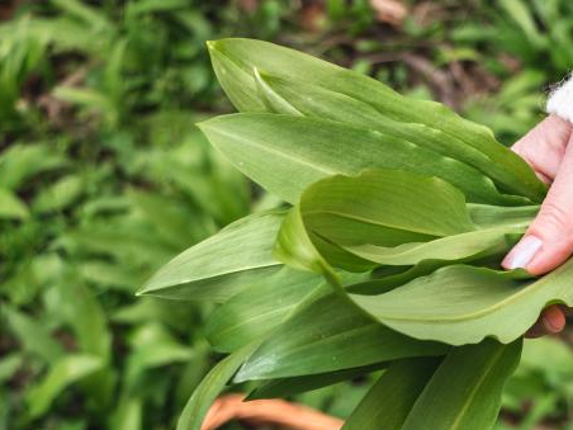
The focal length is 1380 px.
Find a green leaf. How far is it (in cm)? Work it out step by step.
Pixel: (363, 105)
Endpoints: (208, 47), (543, 184)
Span in pixels = √((543 − 208)² + (184 − 47)²) = 362 px
Real span ≈ 16.6 cm
Distance from the camera = focal length × real span / span in pixels = 1380 × 16.6 / 362 = 63.3 cm
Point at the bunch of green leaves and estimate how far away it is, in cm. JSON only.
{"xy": [370, 283], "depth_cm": 58.3}
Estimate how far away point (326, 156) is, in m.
0.61
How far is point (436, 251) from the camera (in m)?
0.59
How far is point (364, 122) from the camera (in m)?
0.63
